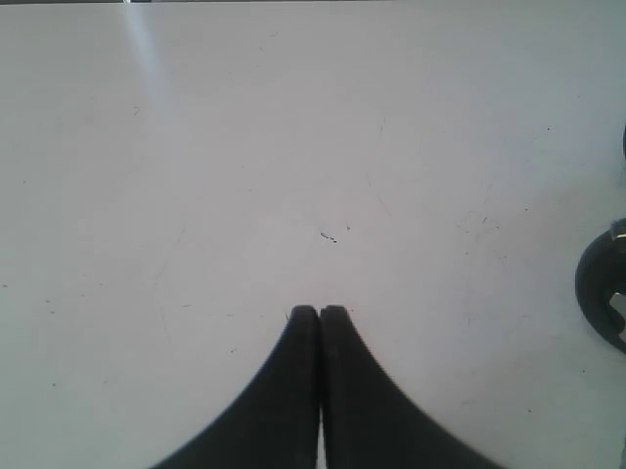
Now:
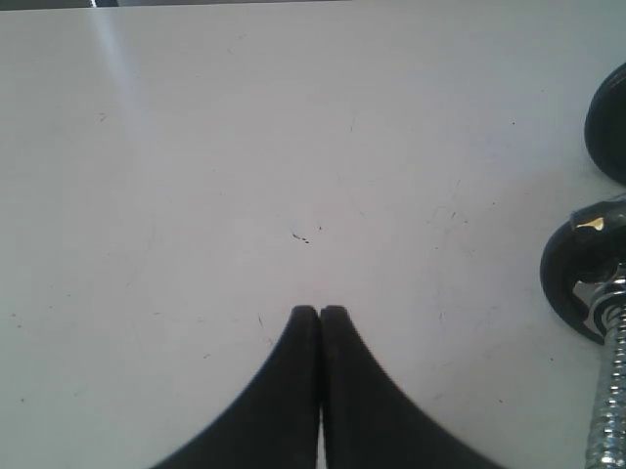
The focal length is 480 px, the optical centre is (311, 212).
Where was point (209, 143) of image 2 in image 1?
[239, 139]
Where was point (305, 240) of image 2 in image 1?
[333, 240]
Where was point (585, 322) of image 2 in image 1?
[620, 335]
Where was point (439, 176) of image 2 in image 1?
[470, 180]
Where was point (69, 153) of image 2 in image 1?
[103, 146]
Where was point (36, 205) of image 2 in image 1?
[70, 196]
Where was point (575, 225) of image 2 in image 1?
[615, 235]
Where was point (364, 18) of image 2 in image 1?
[396, 18]
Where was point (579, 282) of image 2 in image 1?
[617, 294]
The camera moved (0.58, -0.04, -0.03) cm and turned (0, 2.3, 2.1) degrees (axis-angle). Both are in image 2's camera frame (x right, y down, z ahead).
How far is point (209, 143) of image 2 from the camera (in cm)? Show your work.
In image 1: (239, 139)
Lens distortion: small
Corrected for the turn = (239, 139) rotated by (0, -2.3, -2.1) degrees = (217, 142)
Parallax in x = 217 - 209 = 8 px, too small to triangulate
Depth: about 39.8 cm
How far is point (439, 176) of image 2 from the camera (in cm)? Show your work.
In image 1: (470, 180)
Lens distortion: small
Corrected for the turn = (470, 180) rotated by (0, -2.3, -2.1) degrees = (448, 175)
Parallax in x = 448 - 439 = 9 px, too small to triangulate
Depth: about 35.6 cm
